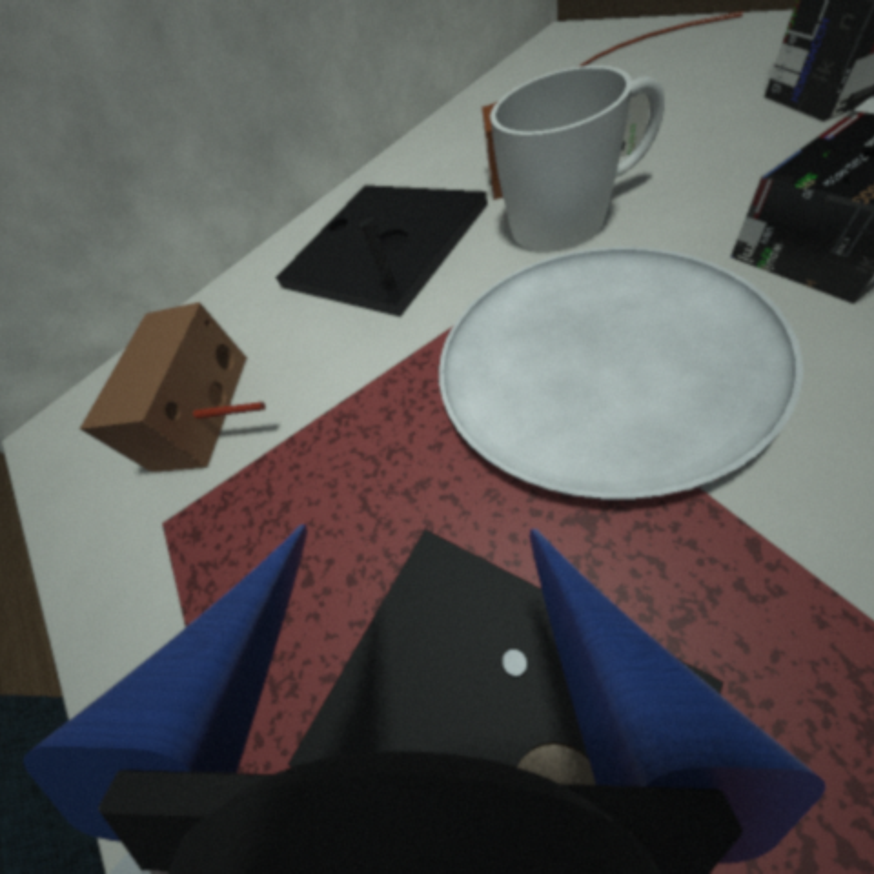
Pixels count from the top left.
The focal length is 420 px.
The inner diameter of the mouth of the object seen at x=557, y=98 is 0.088 m.
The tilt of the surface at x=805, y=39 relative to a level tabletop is 90 deg.
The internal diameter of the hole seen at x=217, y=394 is 0.022 m.
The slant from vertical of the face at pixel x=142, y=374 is 90 deg.
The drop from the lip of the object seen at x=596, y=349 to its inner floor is 0.012 m.
